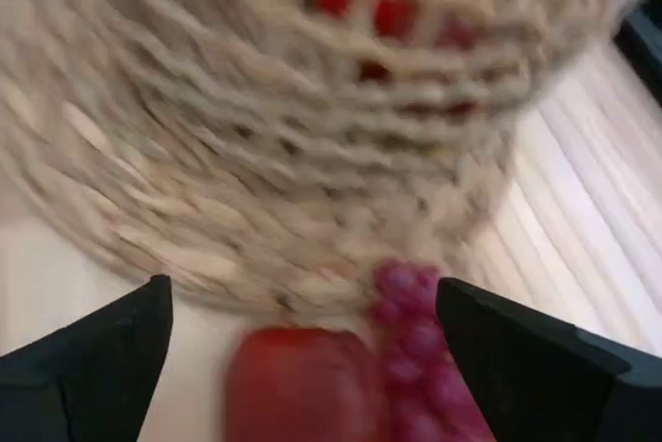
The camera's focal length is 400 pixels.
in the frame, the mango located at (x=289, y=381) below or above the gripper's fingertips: below
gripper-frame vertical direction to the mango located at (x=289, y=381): down
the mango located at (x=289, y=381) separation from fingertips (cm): 5.4
